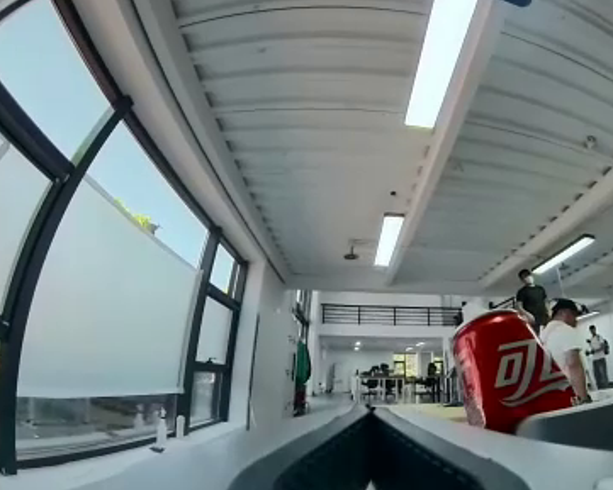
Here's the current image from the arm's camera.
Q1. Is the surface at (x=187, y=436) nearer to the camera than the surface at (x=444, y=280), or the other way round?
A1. The surface at (x=187, y=436) is closer to the camera.

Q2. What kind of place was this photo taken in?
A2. A large indoor office or workshop

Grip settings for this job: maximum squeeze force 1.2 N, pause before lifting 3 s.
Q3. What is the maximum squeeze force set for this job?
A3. The maximum squeeze force is set to 1.2 N.

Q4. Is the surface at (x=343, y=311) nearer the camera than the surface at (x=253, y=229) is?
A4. no

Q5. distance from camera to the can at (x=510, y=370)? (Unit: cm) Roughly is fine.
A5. 10 cm.

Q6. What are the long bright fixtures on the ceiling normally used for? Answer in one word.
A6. Lighting

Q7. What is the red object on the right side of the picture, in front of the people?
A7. It is a red drink can with white lettering.

